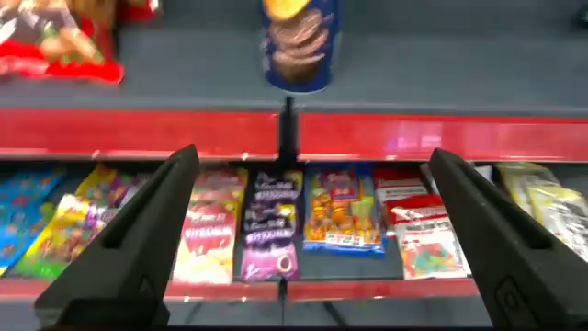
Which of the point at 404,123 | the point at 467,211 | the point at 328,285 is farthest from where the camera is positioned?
the point at 328,285

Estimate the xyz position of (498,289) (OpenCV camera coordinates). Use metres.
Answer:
(0.060, 0.034, 0.087)

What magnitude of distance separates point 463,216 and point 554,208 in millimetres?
779

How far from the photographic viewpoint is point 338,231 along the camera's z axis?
60.9 centimetres

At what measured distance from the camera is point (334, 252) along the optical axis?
59.5cm

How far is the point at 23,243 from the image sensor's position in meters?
0.63

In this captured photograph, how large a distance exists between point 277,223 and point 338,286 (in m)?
0.17

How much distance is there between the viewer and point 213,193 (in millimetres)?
662

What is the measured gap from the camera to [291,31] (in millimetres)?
229

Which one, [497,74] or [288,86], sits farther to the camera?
[497,74]

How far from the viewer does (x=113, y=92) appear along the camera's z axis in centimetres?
26.6

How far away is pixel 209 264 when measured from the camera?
1.905ft

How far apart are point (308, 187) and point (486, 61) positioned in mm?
422

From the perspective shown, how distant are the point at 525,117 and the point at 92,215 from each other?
747mm

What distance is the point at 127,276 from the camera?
0.241 feet

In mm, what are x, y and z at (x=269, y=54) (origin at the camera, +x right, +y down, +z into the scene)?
(-19, -99, 253)

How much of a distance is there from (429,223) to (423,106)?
0.43 m

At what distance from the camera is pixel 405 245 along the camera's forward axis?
0.61 meters

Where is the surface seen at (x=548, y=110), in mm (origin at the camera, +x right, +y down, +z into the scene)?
(228, -54, 266)

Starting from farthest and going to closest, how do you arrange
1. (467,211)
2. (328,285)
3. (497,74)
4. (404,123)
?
(328,285) > (497,74) > (404,123) > (467,211)

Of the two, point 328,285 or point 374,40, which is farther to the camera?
point 328,285

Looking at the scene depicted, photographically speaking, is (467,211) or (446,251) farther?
(446,251)

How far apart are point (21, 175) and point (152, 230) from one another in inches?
33.65
